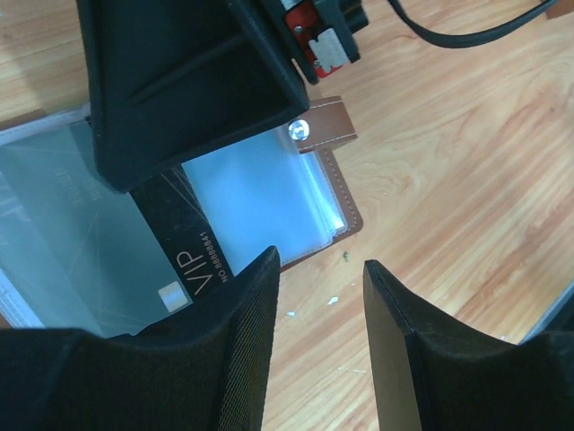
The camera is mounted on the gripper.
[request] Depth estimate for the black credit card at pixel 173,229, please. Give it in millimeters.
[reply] 162 mm, roughly.
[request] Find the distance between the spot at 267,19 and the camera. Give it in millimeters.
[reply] 98 mm or so.
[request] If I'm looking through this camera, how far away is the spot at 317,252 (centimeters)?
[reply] About 19.6 cm.
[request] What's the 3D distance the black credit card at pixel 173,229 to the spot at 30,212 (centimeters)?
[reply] Straight line: 4.8 cm.
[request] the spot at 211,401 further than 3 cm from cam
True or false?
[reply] True
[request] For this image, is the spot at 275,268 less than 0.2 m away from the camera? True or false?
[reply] True
